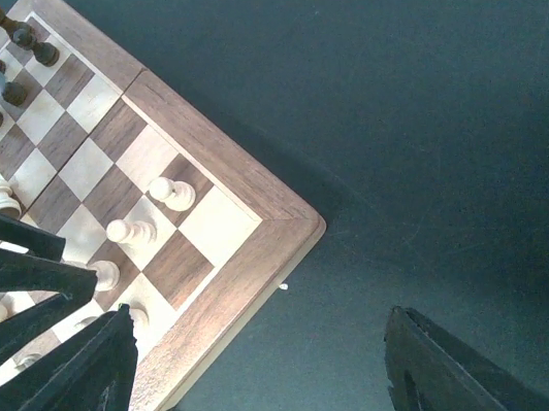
**Checking: how far is the spot at pixel (61,162) from my camera right now (millimetres)? A rough figure will do.**
approx. 241 millimeters

**The spot at pixel (313,305) from the spot at pixel (114,106), distance (millimetres)? A rough figure will do.**
approx. 165 millimeters

**Give me the depth of the spot at pixel (313,305). Answer in millimetres. A rough figure will do.**
approx. 210 millimeters

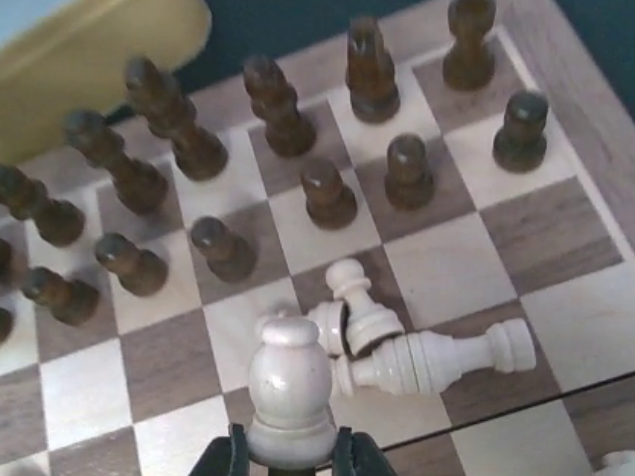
**Checking: how far is the spot at pixel (337,41) from my camera right now (millimetres)? A rough figure will do.**
approx. 223 millimeters

**The spot at pixel (142,391) from the spot at pixel (407,435), distance (millimetres)? A rough figure will do.**
approx. 83 millimeters

**Give me the depth of the spot at pixel (459,126). Answer in millimetres. A rough figure will do.**
approx. 200 millimeters

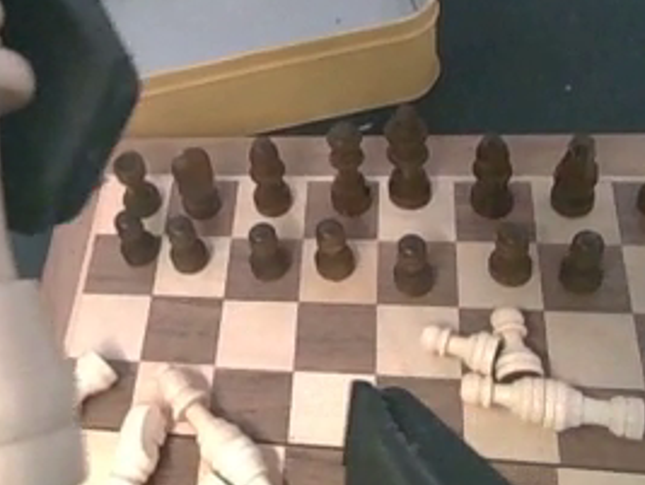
**Checking: how far is the spot at pixel (112,442) from my camera right now (millimetres)? A rough figure will do.**
approx. 363 millimeters

**The spot at pixel (54,174) from the spot at pixel (112,442), distance (millimetres)? A rough figure will do.**
approx. 308 millimeters

**Give me the depth of the spot at pixel (544,256). Answer in millimetres. A rough figure will do.**
approx. 394 millimeters

